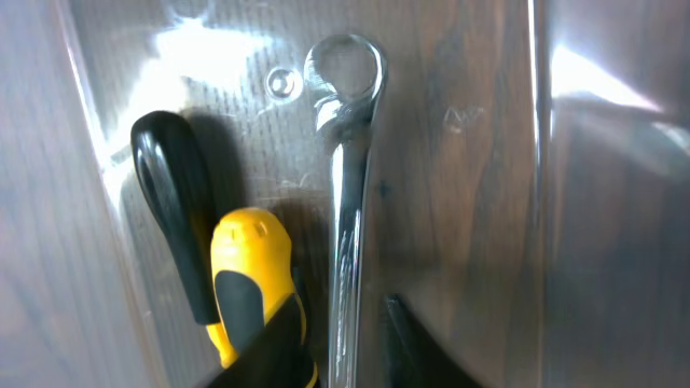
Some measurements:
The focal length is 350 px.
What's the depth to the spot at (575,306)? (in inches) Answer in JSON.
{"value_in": 4.8}
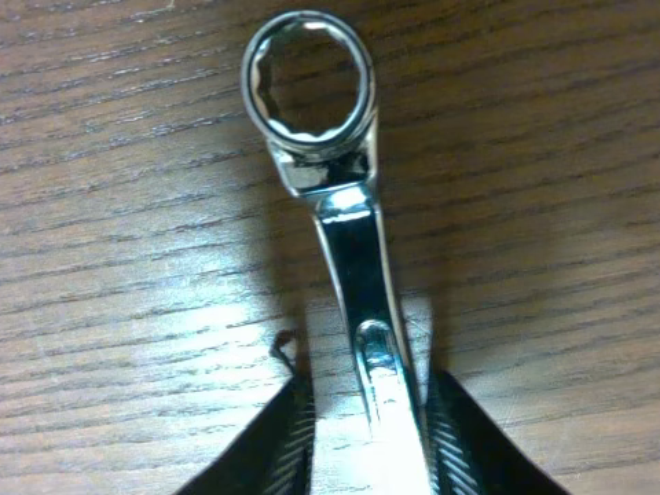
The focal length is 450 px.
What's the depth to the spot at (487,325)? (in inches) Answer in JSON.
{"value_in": 3.4}
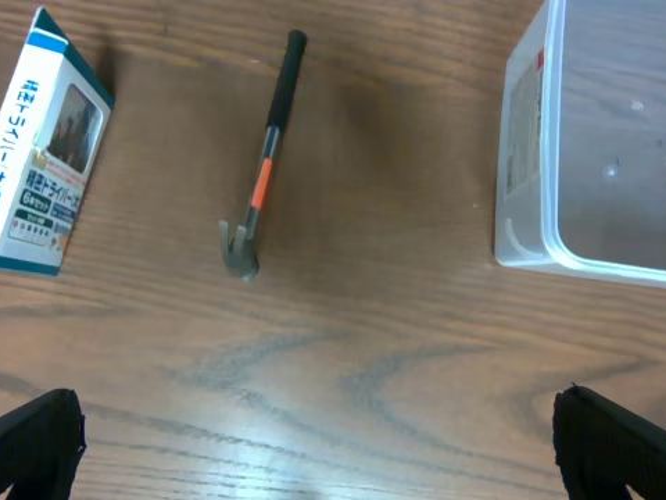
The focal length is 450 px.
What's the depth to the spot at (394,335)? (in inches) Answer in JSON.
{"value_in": 12.2}
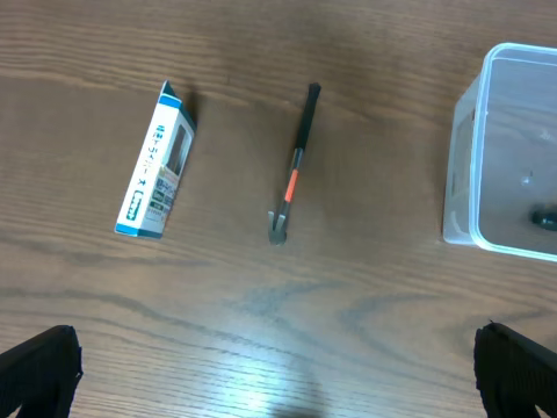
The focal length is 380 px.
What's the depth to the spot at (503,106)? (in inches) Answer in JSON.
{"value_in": 16.3}
